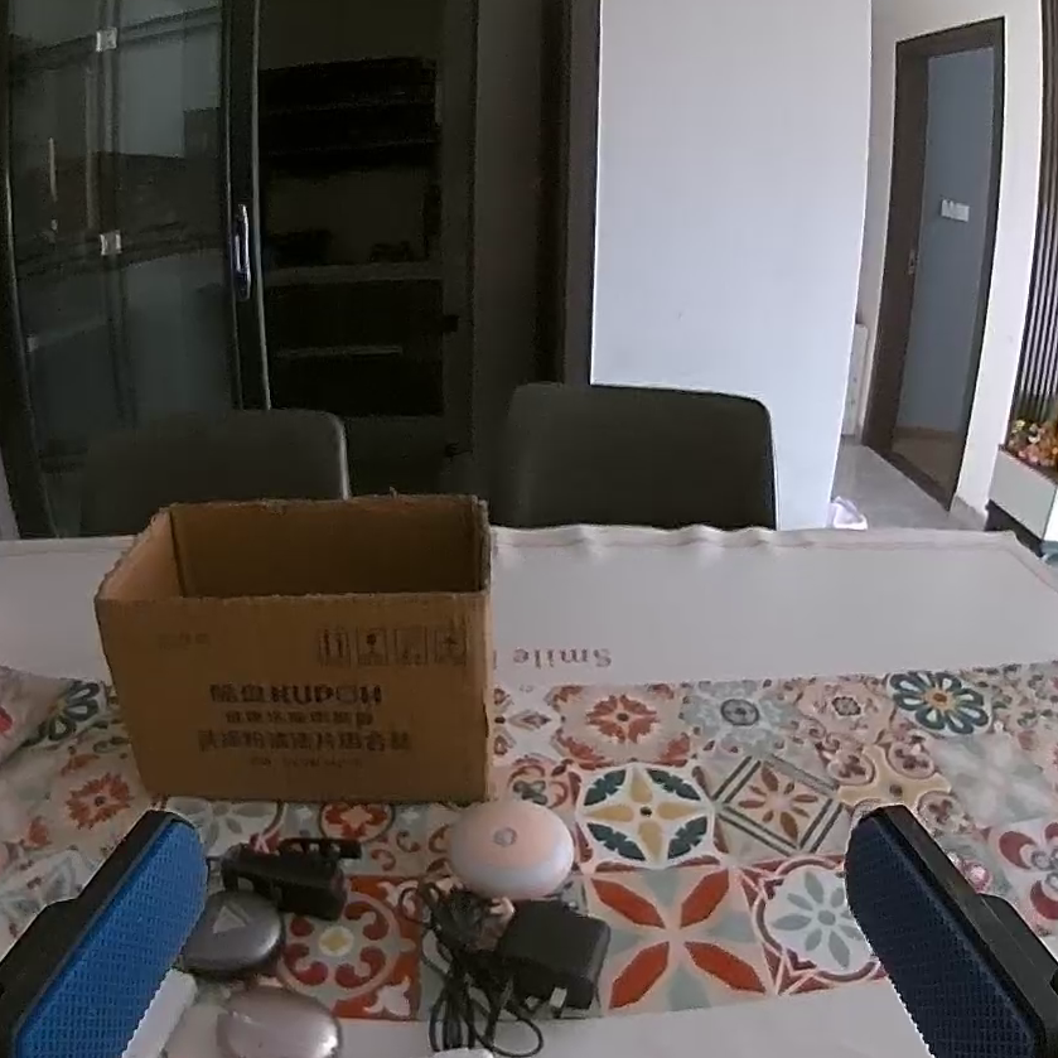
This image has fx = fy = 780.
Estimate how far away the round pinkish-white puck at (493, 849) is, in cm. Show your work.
True span ≈ 7.1 cm
Endpoints: (448, 849), (574, 849)
Span in pixels = 574 - 448 = 126 px
Depth = focal length × true span / span in pixels = 780 × 7.1 / 126 = 44.0 cm
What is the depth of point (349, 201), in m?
2.058
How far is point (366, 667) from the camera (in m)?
0.426
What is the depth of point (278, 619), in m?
0.408
